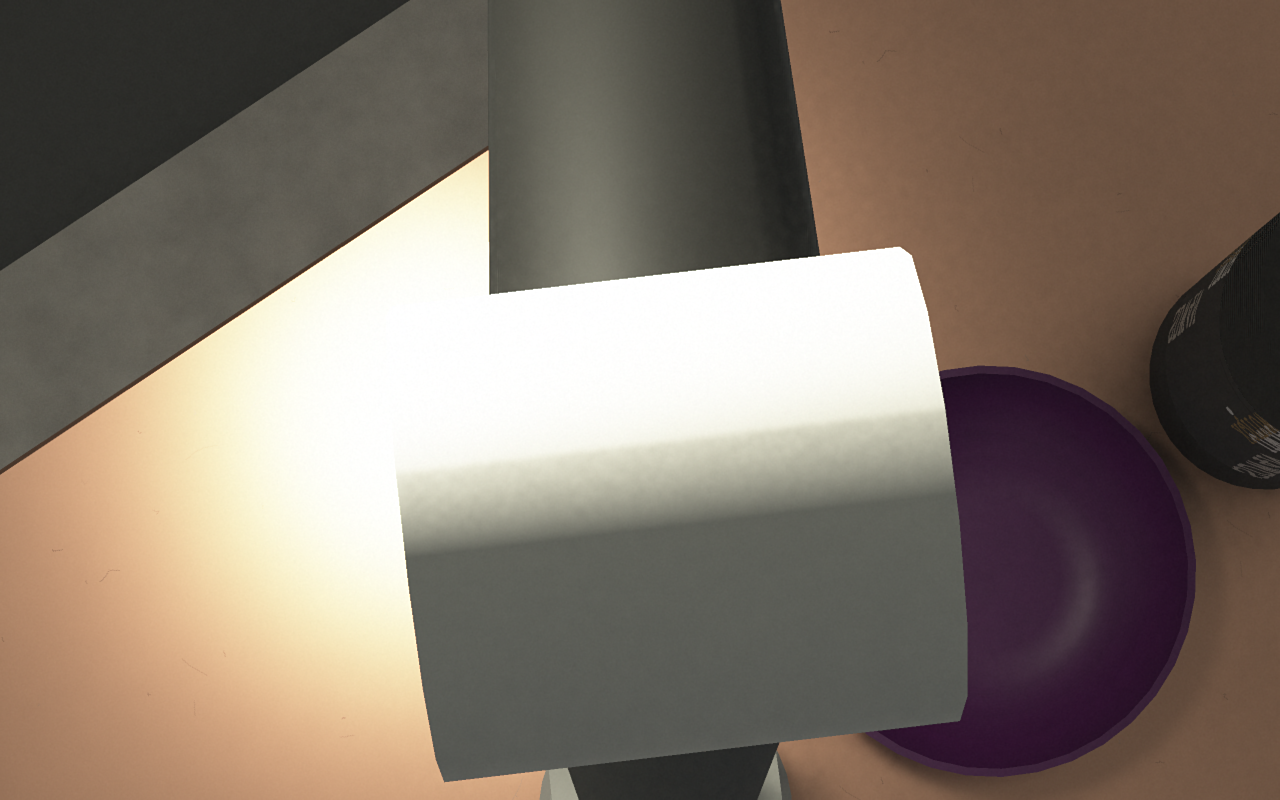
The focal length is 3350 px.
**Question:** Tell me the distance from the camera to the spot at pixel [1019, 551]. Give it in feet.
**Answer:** Close to 4 feet.

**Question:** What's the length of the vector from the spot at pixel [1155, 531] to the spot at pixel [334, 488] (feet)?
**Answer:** ~1 foot

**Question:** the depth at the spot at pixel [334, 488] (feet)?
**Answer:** That's 4 feet.

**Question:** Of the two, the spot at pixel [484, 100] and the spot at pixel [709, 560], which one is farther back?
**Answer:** The spot at pixel [484, 100] is the more distant one.

